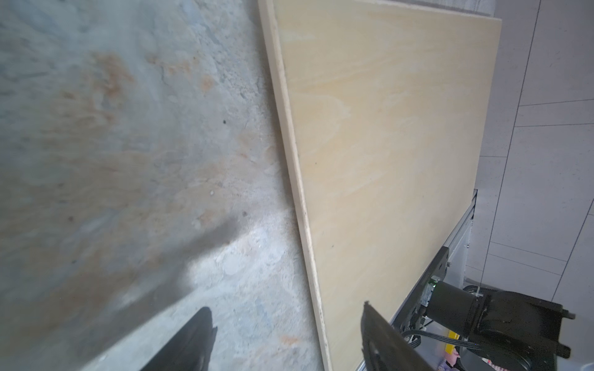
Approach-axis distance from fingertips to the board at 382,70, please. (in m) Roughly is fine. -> Something like 0.11 m.
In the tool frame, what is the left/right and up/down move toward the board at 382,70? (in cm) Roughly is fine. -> You'd move 7 cm to the right and 10 cm up.
